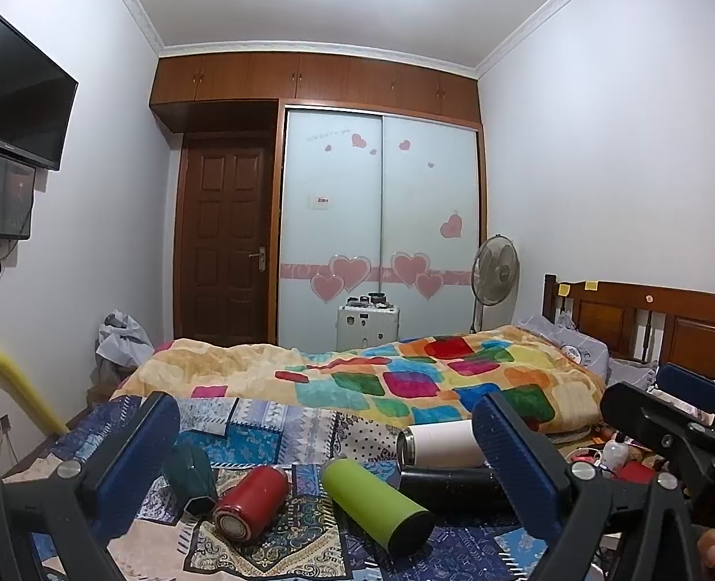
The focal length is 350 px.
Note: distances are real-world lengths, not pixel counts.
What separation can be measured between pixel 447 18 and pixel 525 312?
1975 millimetres

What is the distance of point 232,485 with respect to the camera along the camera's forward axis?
43.2 cm

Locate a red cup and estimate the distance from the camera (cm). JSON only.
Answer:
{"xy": [248, 503], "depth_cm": 32.8}

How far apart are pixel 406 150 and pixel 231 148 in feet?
4.950

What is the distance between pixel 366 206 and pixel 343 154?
40.8 cm

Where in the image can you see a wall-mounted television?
(7,91)

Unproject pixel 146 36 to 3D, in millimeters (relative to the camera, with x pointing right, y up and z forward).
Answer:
(-1428, 1811, 1646)

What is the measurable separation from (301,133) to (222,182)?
0.922 m

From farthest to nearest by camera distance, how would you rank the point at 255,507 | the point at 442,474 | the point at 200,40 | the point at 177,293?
the point at 177,293
the point at 200,40
the point at 442,474
the point at 255,507

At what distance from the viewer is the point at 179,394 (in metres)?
0.767

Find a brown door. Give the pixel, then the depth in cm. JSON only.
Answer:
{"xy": [225, 245], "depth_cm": 279.8}

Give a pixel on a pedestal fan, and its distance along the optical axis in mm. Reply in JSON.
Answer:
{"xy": [495, 274], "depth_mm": 1996}

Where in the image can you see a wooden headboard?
[669, 325]

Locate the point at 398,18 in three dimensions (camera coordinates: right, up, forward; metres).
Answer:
(0.319, 1.800, 1.809)

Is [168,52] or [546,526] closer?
[546,526]

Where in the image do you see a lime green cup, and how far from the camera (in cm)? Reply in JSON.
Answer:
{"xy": [374, 503], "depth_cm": 34.5}

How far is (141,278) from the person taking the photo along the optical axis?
222.0 cm

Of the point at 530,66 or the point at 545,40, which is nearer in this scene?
the point at 545,40

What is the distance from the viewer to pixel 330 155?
232.2 centimetres

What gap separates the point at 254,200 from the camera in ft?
9.225

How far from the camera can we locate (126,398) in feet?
2.353

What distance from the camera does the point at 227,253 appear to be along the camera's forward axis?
2805 mm

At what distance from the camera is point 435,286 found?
2492mm
